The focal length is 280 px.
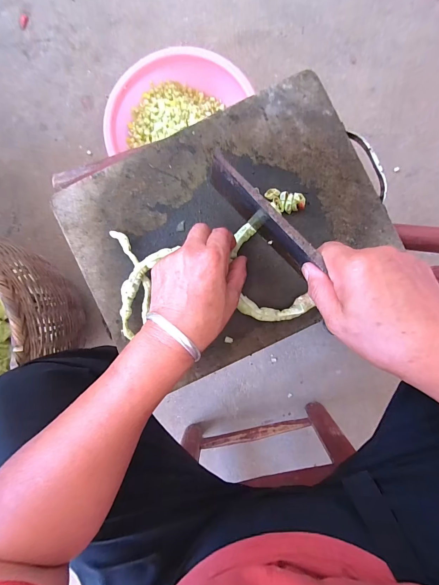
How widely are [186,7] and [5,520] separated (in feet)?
3.255

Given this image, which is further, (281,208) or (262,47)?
(262,47)

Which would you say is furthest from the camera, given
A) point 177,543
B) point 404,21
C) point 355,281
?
point 404,21

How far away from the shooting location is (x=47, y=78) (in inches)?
28.33

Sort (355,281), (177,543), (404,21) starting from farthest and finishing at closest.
(404,21) → (177,543) → (355,281)

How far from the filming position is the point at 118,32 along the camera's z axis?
27.76 inches

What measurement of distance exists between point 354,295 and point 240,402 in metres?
0.623

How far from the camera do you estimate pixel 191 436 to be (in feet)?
2.272

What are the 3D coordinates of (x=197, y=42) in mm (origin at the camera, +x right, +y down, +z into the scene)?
(-55, -610, 691)

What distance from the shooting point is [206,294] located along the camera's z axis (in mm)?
249

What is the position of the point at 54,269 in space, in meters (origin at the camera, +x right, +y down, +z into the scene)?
(-0.337, -0.047, 0.579)

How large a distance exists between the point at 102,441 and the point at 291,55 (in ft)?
2.918

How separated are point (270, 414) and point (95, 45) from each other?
1052 millimetres

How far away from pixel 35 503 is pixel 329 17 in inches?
40.71

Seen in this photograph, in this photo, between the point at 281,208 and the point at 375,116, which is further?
the point at 375,116

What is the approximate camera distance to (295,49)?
0.695m

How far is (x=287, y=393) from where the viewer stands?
2.458 ft

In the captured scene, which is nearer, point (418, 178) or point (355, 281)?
point (355, 281)

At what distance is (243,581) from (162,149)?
1.395 ft

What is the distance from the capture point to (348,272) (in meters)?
0.202

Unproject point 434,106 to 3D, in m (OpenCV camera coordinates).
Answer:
(0.523, -0.453, 0.688)

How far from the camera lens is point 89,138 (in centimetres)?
72.8

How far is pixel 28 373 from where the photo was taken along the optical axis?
0.921ft
